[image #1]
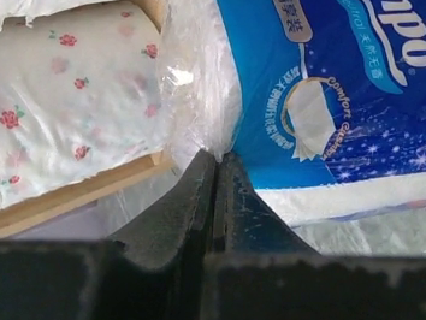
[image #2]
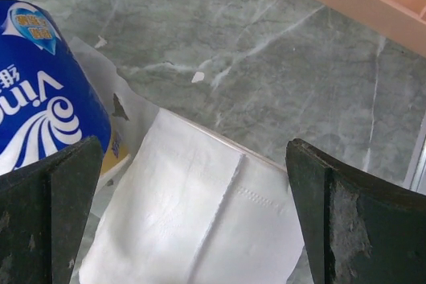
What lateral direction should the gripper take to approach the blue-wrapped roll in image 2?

left

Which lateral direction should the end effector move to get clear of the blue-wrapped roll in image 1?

left

